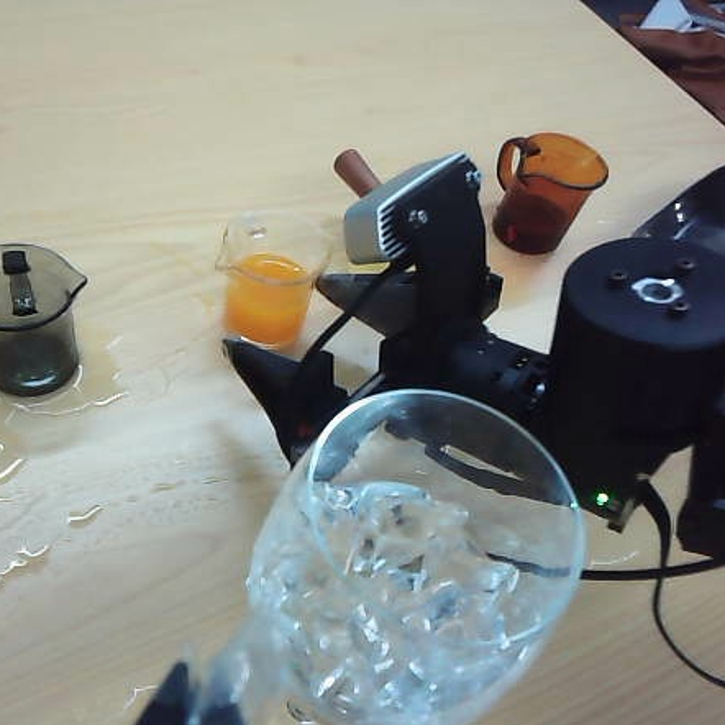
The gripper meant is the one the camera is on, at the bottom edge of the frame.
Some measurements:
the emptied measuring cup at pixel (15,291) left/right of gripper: left
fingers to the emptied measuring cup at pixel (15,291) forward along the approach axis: 308 mm
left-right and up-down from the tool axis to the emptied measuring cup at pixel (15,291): 128 mm left; 64 mm down
